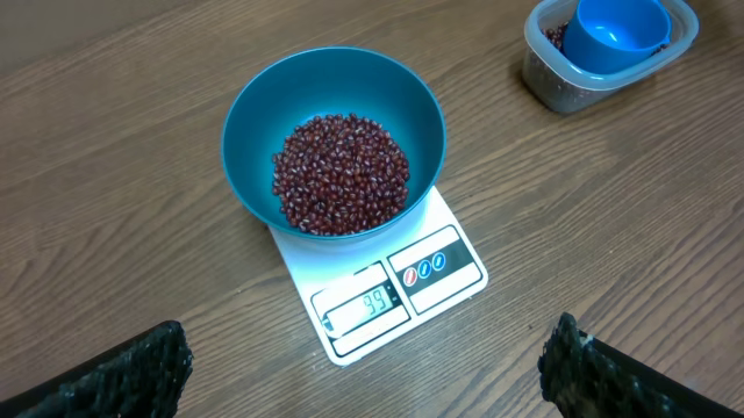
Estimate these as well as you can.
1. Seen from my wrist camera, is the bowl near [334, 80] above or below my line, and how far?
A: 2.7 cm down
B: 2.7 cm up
B: 2.7 cm up
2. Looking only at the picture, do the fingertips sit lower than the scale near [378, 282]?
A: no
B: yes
B: yes
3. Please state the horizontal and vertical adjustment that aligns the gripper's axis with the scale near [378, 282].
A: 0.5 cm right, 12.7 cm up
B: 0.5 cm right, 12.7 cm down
B: 0.5 cm right, 12.7 cm down
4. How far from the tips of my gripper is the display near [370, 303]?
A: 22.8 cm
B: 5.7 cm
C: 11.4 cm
A: 22.8 cm
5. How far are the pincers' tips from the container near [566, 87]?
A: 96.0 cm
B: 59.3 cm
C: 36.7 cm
C: 36.7 cm
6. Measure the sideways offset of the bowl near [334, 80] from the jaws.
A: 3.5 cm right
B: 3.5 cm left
B: 3.5 cm left
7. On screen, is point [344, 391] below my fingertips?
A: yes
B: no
A: yes
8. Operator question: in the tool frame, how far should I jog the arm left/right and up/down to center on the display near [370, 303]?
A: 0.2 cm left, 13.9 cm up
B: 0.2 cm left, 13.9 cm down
B: 0.2 cm left, 13.9 cm down
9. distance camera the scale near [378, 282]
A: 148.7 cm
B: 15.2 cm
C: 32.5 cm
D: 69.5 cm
C: 32.5 cm
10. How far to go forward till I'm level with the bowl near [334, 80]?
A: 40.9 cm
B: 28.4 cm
B: 28.4 cm
